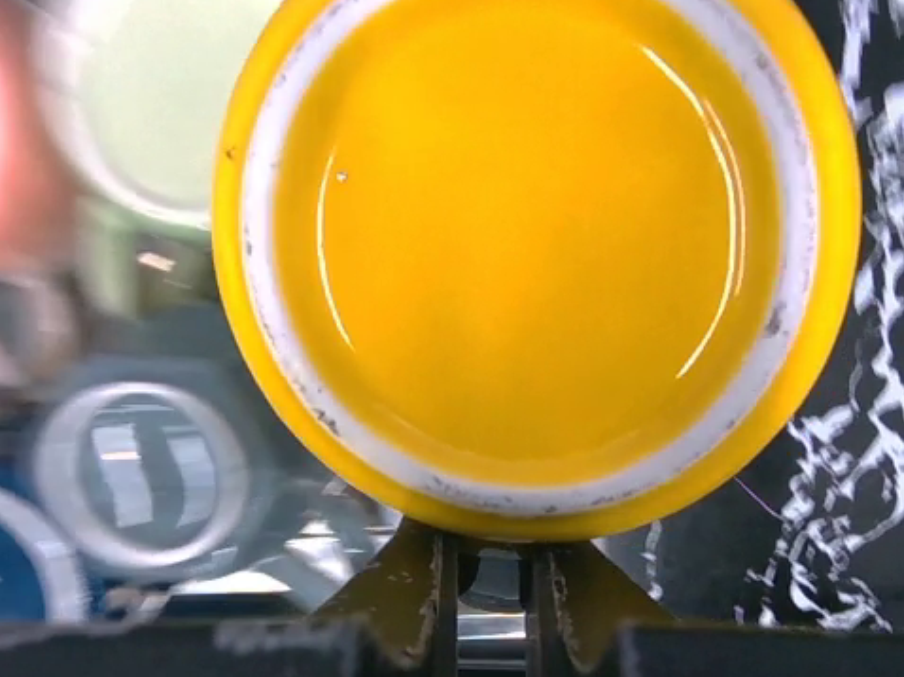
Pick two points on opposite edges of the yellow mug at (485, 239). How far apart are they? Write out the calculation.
Real span ≈ 7.6 cm
Edges: (212, 239), (857, 239)
Span in the image = 857 - 212 = 645 px
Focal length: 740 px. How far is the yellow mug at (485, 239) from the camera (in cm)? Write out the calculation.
Depth = focal length * real span / span in the image = 740 * 7.6 / 645 = 8.7 cm
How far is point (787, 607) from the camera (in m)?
0.303
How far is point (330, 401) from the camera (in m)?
0.091
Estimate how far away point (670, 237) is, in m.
0.088
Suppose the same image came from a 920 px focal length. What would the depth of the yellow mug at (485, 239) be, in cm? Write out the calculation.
Depth = focal length * real span / span in the image = 920 * 7.6 / 645 = 10.8 cm
